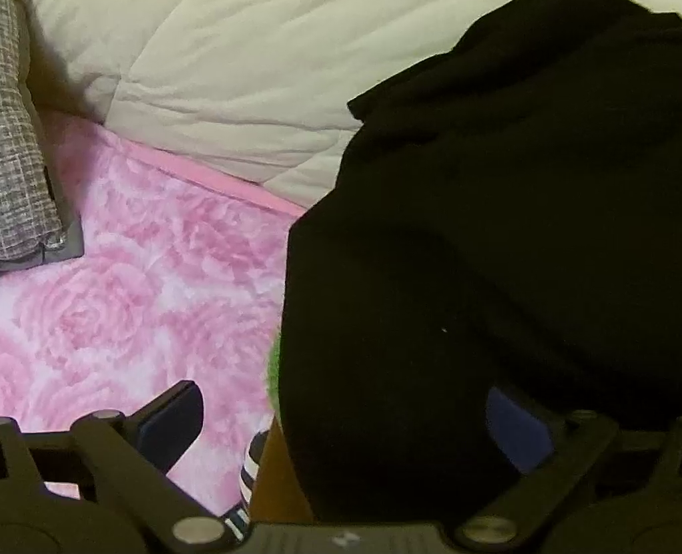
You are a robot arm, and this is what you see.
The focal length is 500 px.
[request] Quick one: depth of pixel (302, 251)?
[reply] 23.5 cm
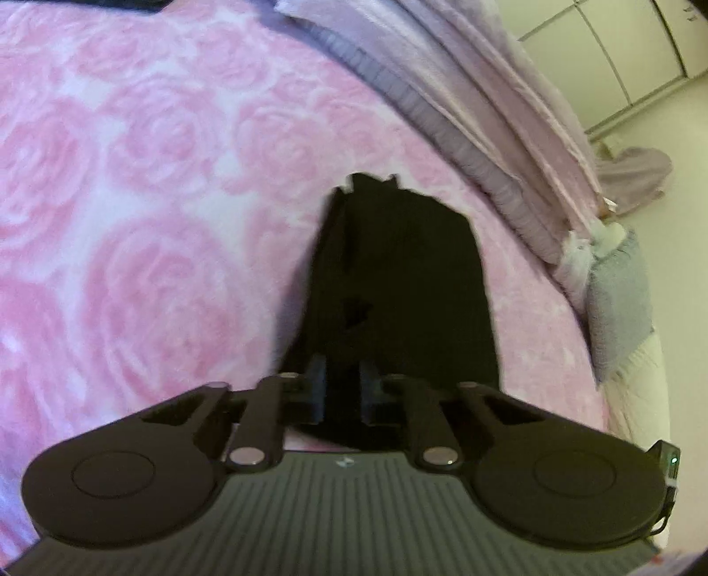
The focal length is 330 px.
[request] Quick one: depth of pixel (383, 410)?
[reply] 9.6 cm
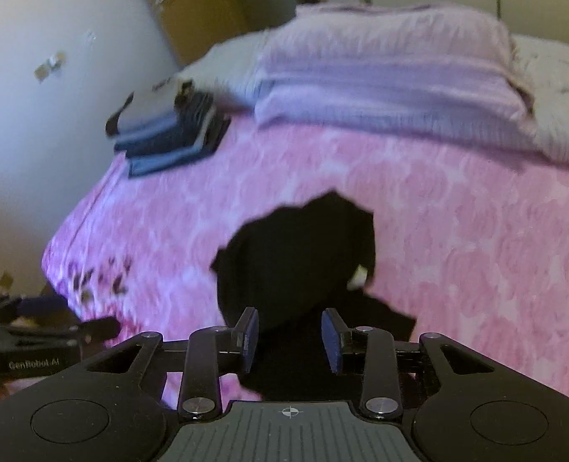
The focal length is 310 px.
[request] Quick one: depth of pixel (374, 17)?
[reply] 70.9 cm
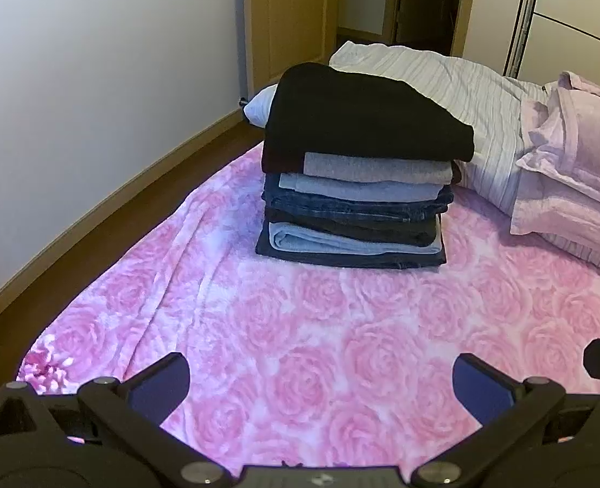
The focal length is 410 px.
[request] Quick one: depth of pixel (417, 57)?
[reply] 113.0 cm
